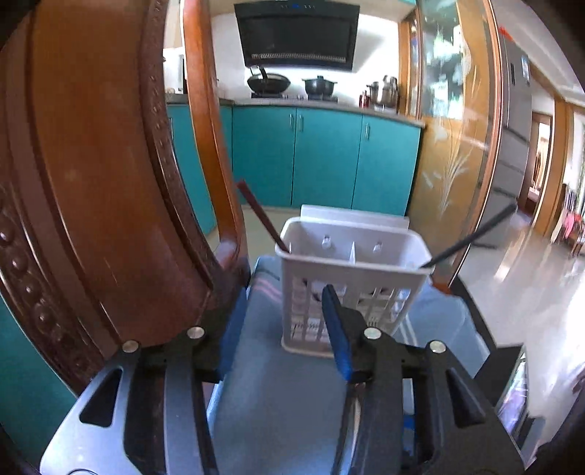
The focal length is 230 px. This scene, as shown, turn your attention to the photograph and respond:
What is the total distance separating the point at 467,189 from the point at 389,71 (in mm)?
1336

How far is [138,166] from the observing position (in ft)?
0.421

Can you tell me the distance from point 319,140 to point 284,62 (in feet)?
2.721

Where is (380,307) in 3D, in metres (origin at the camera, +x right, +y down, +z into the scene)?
(0.094, 0.070, 0.197)

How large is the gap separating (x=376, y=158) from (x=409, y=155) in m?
0.242

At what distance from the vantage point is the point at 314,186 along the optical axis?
1.486 metres

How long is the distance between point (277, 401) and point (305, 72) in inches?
78.86

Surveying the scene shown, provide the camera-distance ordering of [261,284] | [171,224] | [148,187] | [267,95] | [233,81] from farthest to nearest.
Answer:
[233,81] > [267,95] > [261,284] > [171,224] > [148,187]

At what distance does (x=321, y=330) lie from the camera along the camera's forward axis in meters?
0.234

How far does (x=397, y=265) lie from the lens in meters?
0.235

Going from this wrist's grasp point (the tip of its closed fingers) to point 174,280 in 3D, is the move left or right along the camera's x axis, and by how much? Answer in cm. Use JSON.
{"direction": "left", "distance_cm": 8.8}

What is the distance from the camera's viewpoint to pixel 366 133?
1.252 metres

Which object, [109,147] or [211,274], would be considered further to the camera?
[211,274]

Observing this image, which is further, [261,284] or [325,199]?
[325,199]

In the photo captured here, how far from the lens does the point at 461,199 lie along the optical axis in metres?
0.811

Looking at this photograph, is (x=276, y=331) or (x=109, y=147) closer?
(x=109, y=147)

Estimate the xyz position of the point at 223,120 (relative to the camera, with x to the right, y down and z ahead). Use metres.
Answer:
(-0.360, -0.701, 1.212)

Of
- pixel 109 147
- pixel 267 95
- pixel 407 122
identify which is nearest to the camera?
pixel 109 147

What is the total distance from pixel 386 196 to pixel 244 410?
5.044ft

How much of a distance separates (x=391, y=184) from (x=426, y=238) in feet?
1.470

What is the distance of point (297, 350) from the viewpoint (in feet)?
0.858

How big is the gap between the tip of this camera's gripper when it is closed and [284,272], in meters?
0.065

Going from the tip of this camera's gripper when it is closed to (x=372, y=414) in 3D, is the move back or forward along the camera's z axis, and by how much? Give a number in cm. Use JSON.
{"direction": "back", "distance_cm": 9.0}

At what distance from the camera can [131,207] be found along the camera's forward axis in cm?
12.2

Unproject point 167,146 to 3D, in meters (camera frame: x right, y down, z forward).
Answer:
(-0.093, -0.071, 0.153)

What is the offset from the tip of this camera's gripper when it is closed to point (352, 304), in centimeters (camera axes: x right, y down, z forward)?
(6.6, 3.1, 7.0)

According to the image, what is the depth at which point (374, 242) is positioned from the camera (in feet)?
0.771
